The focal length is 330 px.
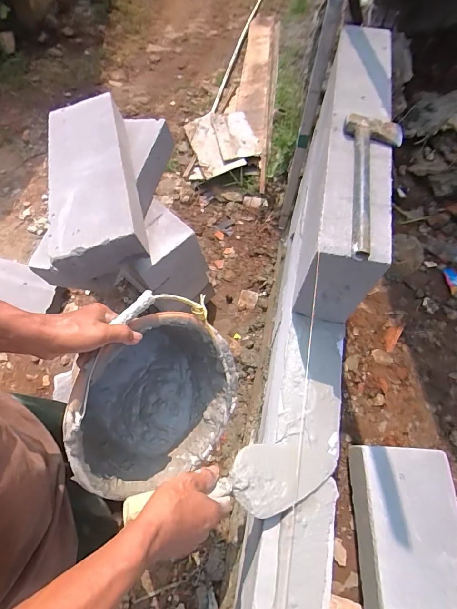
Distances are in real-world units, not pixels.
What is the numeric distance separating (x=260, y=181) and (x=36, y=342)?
4.506 feet

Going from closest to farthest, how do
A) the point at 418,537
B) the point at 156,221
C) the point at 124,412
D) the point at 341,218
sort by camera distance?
the point at 341,218, the point at 124,412, the point at 418,537, the point at 156,221

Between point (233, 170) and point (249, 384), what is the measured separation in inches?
38.63

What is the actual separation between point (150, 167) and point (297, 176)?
1.909 ft

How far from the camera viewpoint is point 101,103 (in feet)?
3.193

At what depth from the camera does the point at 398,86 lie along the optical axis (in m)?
1.133

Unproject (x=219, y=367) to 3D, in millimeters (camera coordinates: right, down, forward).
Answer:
(-15, 103, 546)

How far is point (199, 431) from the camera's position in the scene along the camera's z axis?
0.584 metres

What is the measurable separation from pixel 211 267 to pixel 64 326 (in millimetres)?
1023

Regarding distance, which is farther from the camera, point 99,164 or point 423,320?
point 423,320

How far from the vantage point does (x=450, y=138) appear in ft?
3.969

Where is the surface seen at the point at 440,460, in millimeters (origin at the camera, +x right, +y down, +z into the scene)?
(487, 359, 760)

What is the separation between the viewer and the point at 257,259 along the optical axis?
140.4 centimetres

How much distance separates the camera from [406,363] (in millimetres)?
996

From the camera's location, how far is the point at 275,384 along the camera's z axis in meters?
0.735

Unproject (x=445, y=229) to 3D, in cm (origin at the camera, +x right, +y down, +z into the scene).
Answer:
(79.9, -27.6, 121.8)

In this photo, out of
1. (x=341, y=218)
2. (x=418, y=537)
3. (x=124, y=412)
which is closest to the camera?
(x=341, y=218)

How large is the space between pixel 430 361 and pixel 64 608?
41.65 inches

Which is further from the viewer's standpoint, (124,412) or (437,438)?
(437,438)

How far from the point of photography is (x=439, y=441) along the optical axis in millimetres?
868

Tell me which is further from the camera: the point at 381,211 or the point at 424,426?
the point at 424,426

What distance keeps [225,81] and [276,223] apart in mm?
1378

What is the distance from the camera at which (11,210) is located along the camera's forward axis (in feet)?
5.680
